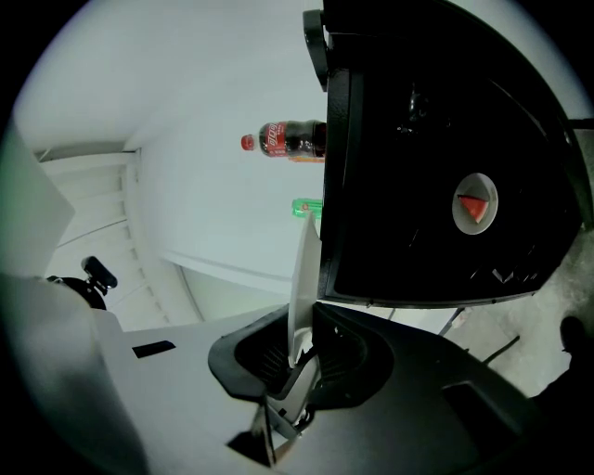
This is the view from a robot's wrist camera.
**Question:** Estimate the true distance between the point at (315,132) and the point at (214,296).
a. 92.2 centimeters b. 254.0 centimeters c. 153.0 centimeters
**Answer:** c

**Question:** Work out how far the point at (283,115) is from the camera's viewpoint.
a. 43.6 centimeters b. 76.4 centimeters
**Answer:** a

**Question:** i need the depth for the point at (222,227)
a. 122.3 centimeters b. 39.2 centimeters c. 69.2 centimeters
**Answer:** c

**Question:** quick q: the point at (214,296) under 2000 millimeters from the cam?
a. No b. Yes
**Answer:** b

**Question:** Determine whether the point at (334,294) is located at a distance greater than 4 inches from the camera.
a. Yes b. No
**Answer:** a

